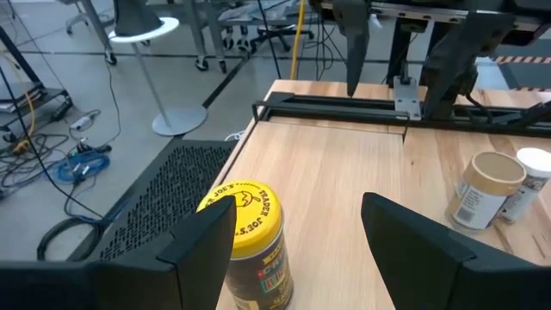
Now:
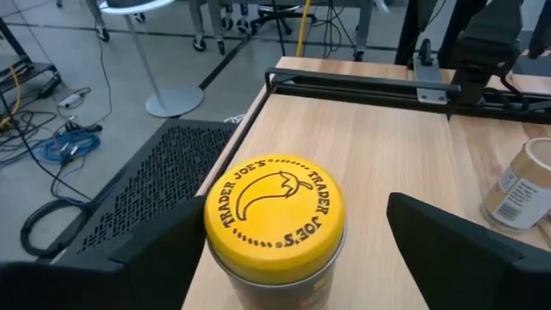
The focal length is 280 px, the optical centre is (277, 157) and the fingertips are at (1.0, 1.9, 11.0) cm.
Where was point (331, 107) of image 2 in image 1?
[307, 132]
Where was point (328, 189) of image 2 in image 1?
[270, 201]
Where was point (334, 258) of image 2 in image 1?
[273, 243]
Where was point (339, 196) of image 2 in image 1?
[276, 205]
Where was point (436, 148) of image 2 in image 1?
[390, 164]
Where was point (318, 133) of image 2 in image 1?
[296, 155]
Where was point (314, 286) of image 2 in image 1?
[264, 261]
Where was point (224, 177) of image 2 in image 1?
[208, 195]
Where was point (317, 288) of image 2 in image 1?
[266, 262]
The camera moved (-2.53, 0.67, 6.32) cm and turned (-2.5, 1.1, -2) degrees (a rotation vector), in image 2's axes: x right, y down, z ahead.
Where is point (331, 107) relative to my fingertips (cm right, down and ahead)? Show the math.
Match in image 1: (307, 132)
Lens distortion: small
Without the rotation = (307, 132) rotated by (2.5, -1.1, 2) degrees = (303, 121)
Shift in x = 303 − 331 = -28 px
Pixels from centre = 303 − 277 = 26 px
Depth = (focal length × move right − pixels from centre × move ahead) / shift = (280 × (-2.53) − 26 × 6.32) / (-28) = (-708.4 − 164.32) / (-28) = -872.72 / (-28) = 31.2 cm
Right of the camera = (x − centre x) × depth / focal length = (331 − 277) × 31.2 / 280 = 6.0 cm
Down from the camera = (y − centre y) × depth / focal length = (107 − 157) × 31.2 / 280 = -5.6 cm
From the fingertips = (right, down, depth) − fingertips = (6.0, -5.6, 31.2) − (1.0, 1.9, 11.0) = (5.0, -7.5, 20.2) cm
Would closing now pinch that exact spot? no
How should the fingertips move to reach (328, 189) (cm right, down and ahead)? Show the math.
Match in image 1: (270, 201)
Lens distortion: small
Without the rotation = (270, 201) rotated by (2.5, -1.1, 2) degrees = (263, 188)
Shift in x = 263 − 328 = -65 px
Pixels from centre = 263 − 277 = -14 px
Depth = (focal length × move right − pixels from centre × move ahead) / shift = (280 × (-2.53) − (-14) × 6.32) / (-65) = (-708.4 − (-88.48)) / (-65) = -619.92 / (-65) = 9.5 cm
Right of the camera = (x − centre x) × depth / focal length = (328 − 277) × 9.5 / 280 = 1.7 cm
Down from the camera = (y − centre y) × depth / focal length = (189 − 157) × 9.5 / 280 = 1.1 cm
From the fingertips = (right, down, depth) − fingertips = (1.7, 1.1, 9.5) − (1.0, 1.9, 11.0) = (0.7, -0.8, -1.5) cm
Would closing now pinch that exact spot? maybe
